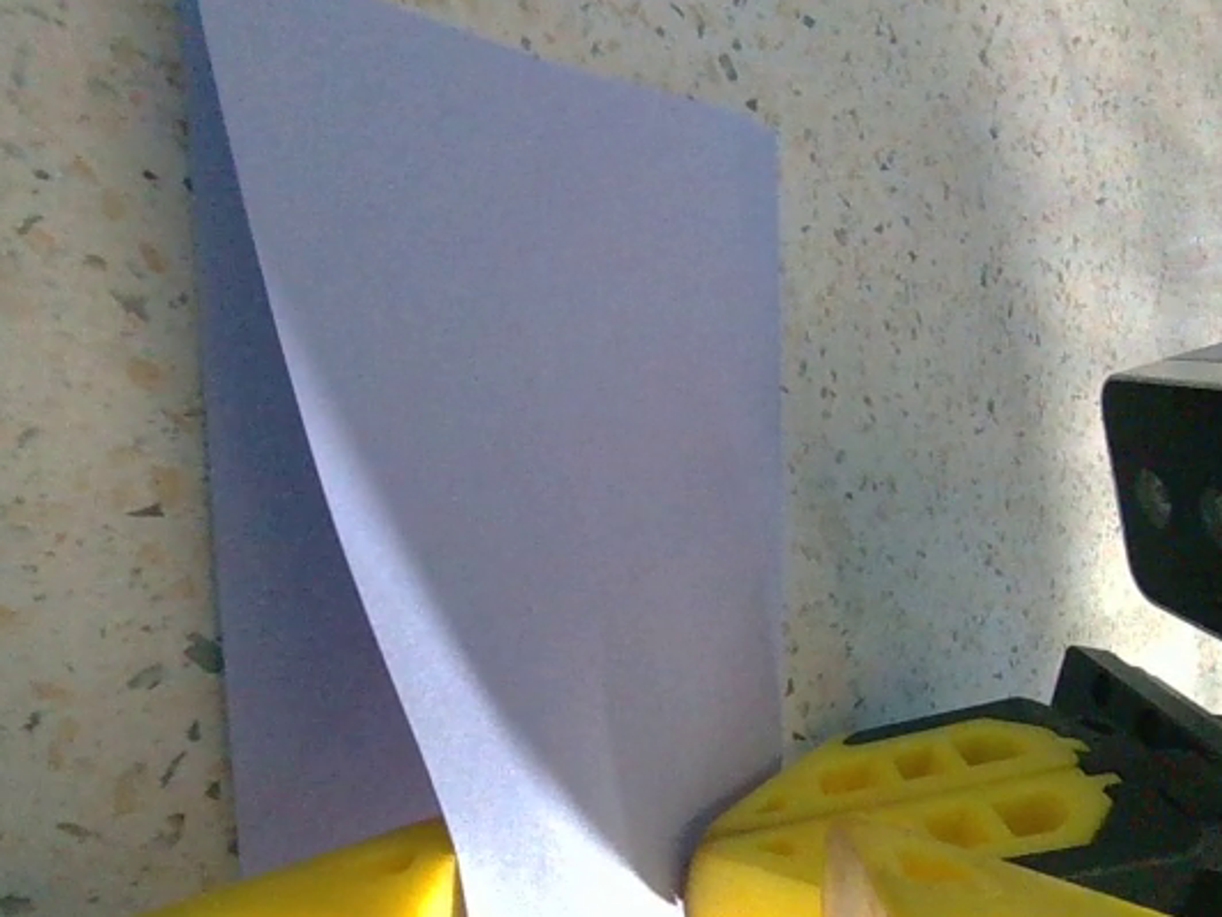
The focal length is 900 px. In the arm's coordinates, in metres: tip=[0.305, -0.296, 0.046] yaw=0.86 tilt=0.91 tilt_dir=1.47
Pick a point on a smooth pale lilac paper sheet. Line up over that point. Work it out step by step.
Smooth pale lilac paper sheet: pixel (517, 251)
Spot straight below the gripper: (462, 798)
Offset right in the picture ≈ 0.008 m
Offset up in the picture ≈ 0.074 m
Picture right, in the arm's axes = (cos(yaw), sin(yaw)) = (cos(0.86), sin(0.86)) = (0.652, 0.758)
Picture up, in the arm's axes = (-sin(yaw), cos(yaw)) = (-0.758, 0.652)
Move = offset right × picture right + offset up × picture up = 0.008 × (0.652, 0.758) + 0.074 × (-0.758, 0.652) = (-0.051, 0.054) m
Target = tip + move = (0.305, -0.296) + (-0.051, 0.054) = (0.254, -0.242) m
Length of the move = √((-0.051)² + 0.054²) = 0.074 m
Lined up already (within 0.02 m)? 0.074 ≥ 0.02, so no
